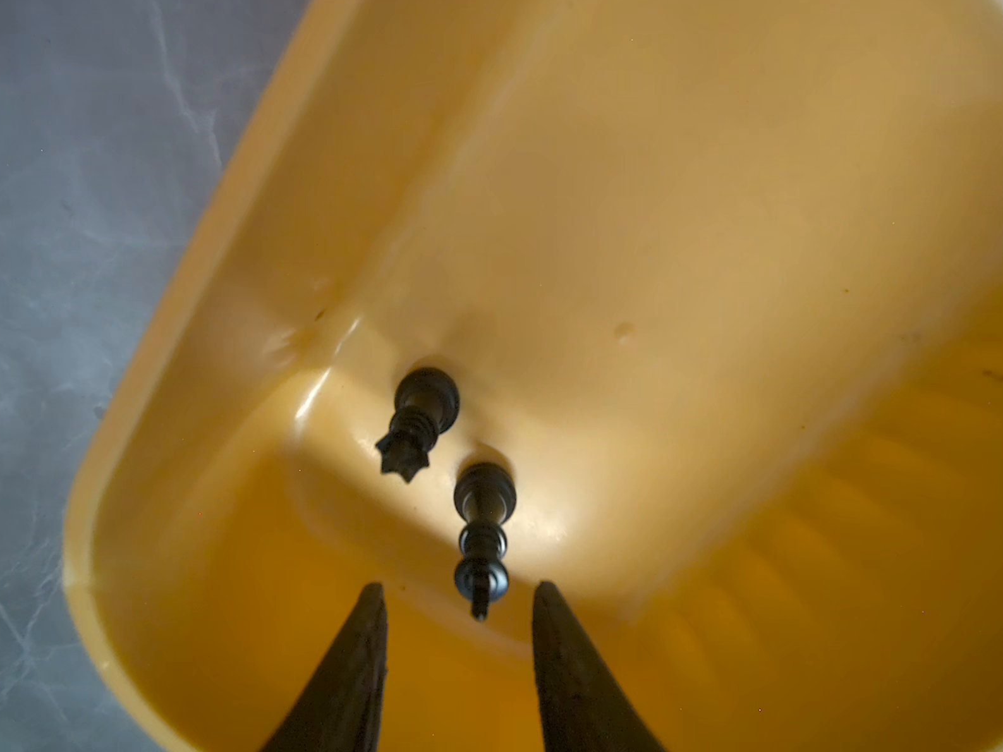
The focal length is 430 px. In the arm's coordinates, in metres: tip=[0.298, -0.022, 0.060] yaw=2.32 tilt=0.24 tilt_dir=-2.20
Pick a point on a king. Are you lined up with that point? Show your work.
King: at (483, 519)
Where the gripper would land: (459, 580)
Gap right in the image ≈ 0.006 m
Gap up in the image ≈ 0.005 m
Image right, in the arm's axes = (cos(yaw), sin(yaw)) = (cos(2.32), sin(2.32)) = (-0.681, 0.732)
Image up, in the arm's axes = (-sin(yaw), cos(yaw)) = (-0.732, -0.681)
Move = gap right · image right + gap up · image up = 0.006 · (-0.681, 0.732) + 0.005 · (-0.732, -0.681) = (-0.008, 0.001) m
New position = tip + move = (0.298, -0.022) + (-0.008, 0.001) = (0.290, -0.021) m
Length of the move = √((-0.008)² + 0.001²) = 0.008 m
Lined up (within 0.02 m)? 0.008 < 0.02, so yes
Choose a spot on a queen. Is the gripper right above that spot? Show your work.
Queen: at (418, 421)
Where the gripper would land: (459, 580)
Gap right in the image ≈ -0.011 m
Gap up in the image ≈ 0.034 m
Image right, in the arm's axes = (cos(yaw), sin(yaw)) = (cos(2.32), sin(2.32)) = (-0.681, 0.732)
Image up, in the arm's axes = (-sin(yaw), cos(yaw)) = (-0.732, -0.681)
Move = gap right · image right + gap up · image up = -0.011 · (-0.681, 0.732) + 0.034 · (-0.732, -0.681) = (-0.017, -0.031) m
New position = tip + move = (0.298, -0.022) + (-0.017, -0.031) = (0.281, -0.053) m
Length of the move = √((-0.017)² + (-0.031)²) = 0.035 m
Lined up (within 0.02 m)? 0.035 ≥ 0.02, so no
